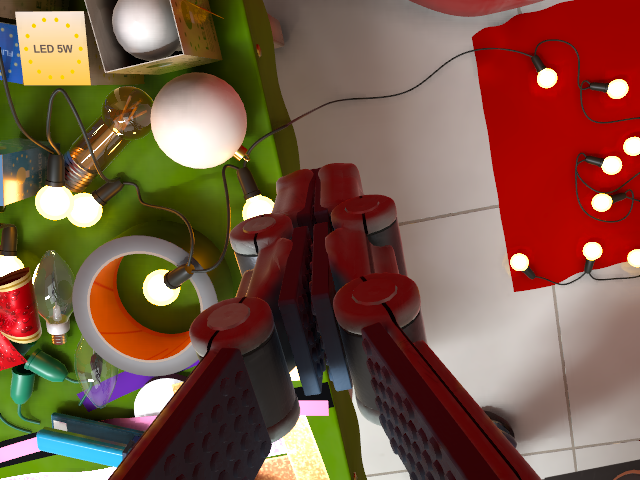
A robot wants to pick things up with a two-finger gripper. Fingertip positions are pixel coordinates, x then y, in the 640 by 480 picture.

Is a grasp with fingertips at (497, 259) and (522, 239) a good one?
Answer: No

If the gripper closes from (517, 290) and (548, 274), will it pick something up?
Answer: No

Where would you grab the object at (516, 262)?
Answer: [[506, 273], [533, 251]]

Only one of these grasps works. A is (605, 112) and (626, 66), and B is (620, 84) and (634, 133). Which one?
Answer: A

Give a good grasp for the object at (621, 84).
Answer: [[602, 64], [615, 114]]

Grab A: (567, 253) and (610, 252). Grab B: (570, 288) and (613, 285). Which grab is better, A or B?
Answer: A

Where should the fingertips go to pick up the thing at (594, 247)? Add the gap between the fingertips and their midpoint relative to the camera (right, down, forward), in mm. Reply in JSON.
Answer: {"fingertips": [[565, 257], [613, 254]], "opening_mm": 64, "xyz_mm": [378, 22, 845]}

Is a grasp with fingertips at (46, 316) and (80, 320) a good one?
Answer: Yes

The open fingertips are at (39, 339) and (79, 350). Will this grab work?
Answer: No

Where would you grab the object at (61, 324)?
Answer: [[43, 315], [83, 326]]

